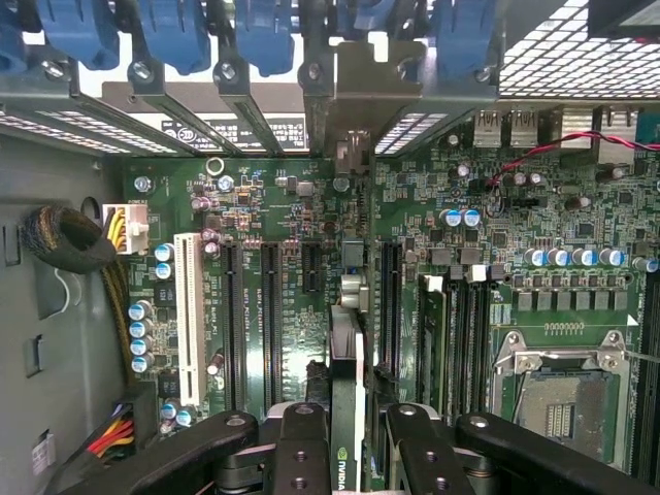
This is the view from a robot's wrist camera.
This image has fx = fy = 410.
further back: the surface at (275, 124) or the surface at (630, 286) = surface at (630, 286)
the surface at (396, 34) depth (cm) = 9.3
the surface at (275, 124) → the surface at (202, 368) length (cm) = 13.3
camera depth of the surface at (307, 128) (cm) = 14.3
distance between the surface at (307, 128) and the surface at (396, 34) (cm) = 5.5
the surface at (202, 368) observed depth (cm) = 20.7
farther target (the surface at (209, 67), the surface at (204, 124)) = surface at (204, 124)
